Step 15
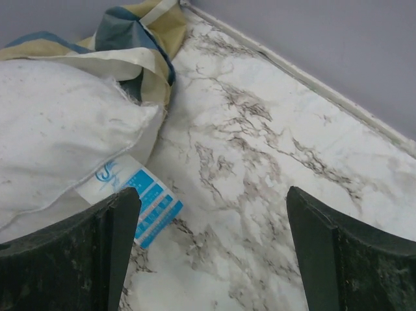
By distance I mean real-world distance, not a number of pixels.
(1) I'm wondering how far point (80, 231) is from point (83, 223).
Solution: 0.2 in
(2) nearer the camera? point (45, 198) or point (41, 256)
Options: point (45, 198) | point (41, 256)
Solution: point (41, 256)
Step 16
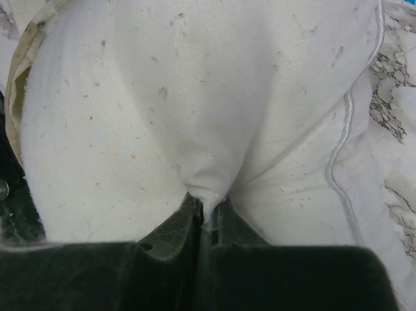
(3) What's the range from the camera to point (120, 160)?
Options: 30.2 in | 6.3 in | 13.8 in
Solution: 6.3 in
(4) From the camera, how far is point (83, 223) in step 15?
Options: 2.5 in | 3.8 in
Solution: 3.8 in
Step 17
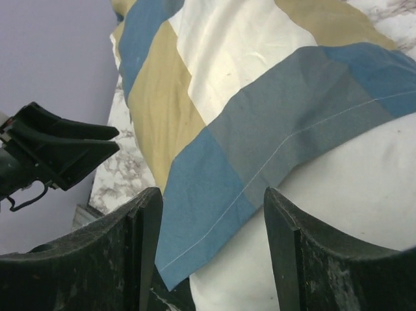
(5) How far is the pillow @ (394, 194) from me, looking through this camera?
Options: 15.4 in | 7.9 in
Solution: 7.9 in
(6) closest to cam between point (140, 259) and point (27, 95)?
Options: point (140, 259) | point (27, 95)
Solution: point (140, 259)
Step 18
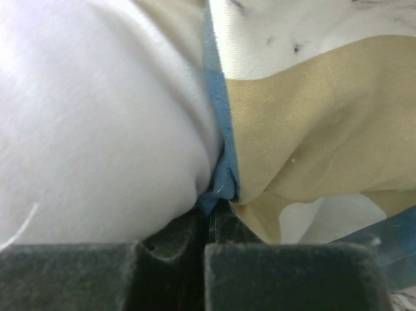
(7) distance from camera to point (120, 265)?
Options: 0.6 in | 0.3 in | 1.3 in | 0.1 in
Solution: 1.3 in
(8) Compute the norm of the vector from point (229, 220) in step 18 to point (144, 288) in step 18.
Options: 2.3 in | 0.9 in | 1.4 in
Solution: 2.3 in
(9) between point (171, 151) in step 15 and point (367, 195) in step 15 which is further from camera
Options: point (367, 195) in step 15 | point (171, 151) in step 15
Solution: point (171, 151) in step 15
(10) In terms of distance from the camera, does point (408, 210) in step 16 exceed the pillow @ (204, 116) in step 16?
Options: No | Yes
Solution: Yes
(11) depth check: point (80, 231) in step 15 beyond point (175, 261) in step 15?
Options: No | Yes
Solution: No
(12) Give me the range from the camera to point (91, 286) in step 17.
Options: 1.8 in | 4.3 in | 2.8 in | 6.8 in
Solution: 2.8 in
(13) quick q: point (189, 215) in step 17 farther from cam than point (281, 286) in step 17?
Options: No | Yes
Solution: Yes
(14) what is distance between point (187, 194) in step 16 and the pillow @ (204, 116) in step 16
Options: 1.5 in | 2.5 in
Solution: 1.5 in
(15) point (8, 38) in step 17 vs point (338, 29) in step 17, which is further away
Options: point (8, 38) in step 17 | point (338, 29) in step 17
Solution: point (8, 38) in step 17
